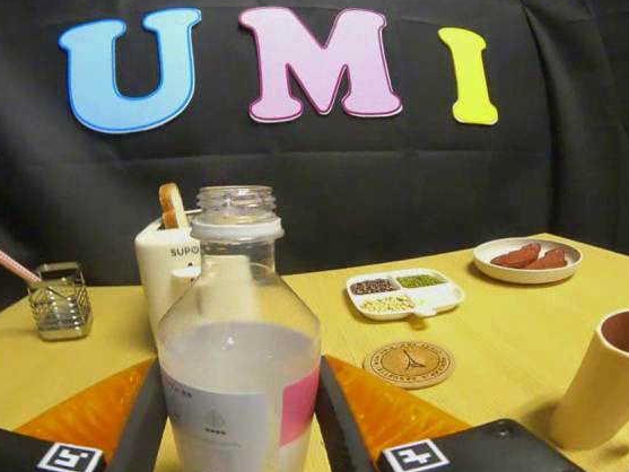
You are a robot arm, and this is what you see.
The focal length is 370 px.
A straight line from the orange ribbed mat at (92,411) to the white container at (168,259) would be 27 centimeters long.
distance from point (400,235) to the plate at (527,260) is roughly 31 centimeters
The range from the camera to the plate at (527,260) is 58 centimeters.
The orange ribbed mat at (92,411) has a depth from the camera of 9 centimeters.
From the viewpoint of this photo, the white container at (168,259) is 35 centimeters away.
